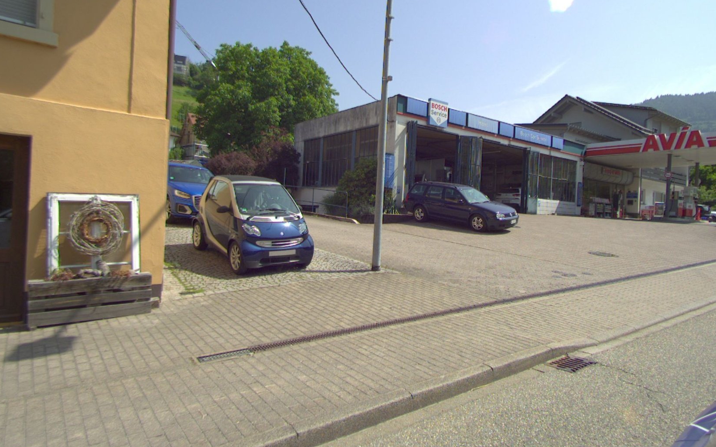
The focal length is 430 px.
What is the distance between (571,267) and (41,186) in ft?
31.9

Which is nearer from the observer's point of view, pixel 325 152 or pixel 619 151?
pixel 325 152

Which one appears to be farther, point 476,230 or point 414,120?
point 414,120

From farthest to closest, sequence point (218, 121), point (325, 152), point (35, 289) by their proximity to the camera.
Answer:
point (218, 121), point (325, 152), point (35, 289)

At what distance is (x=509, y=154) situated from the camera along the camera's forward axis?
2983 cm

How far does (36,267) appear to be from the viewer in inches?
194

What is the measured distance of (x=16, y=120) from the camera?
475cm

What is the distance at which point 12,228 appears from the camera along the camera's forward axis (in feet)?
16.1

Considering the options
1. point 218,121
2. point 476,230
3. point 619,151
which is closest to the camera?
point 476,230

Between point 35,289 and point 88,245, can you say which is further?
point 88,245

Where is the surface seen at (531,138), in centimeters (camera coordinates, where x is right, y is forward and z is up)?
(1023, 2539, 483)

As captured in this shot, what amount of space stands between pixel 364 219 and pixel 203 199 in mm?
10609

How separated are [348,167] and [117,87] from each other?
1756 centimetres

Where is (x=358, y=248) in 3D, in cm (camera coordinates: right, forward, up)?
(0, 1042, -56)

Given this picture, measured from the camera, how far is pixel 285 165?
25353mm

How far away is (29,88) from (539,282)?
317 inches

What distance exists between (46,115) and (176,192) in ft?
19.7

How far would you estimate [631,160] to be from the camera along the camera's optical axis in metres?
31.0

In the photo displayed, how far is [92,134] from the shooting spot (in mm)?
5200

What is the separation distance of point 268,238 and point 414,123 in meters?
13.2

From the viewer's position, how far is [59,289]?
15.6 feet

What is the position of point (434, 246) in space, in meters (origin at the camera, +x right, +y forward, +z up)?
(2.00, 11.33, -0.58)

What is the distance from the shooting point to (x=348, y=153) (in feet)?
74.5
